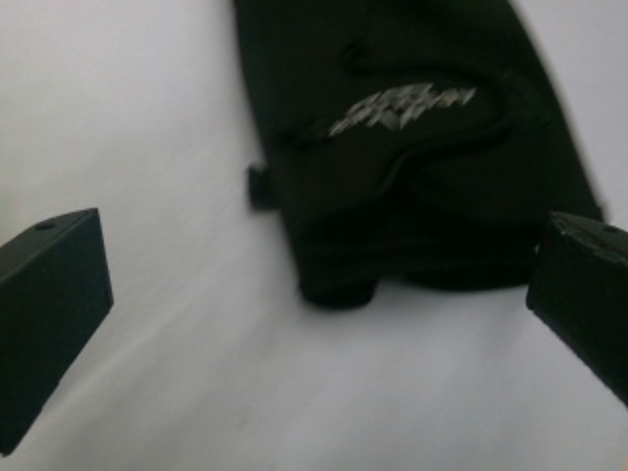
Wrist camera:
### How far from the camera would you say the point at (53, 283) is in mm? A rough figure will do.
Around 65 mm.

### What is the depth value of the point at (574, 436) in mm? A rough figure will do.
Around 132 mm.

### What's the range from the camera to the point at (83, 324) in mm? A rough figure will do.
Around 73 mm.

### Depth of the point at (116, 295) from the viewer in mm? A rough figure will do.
Around 129 mm.

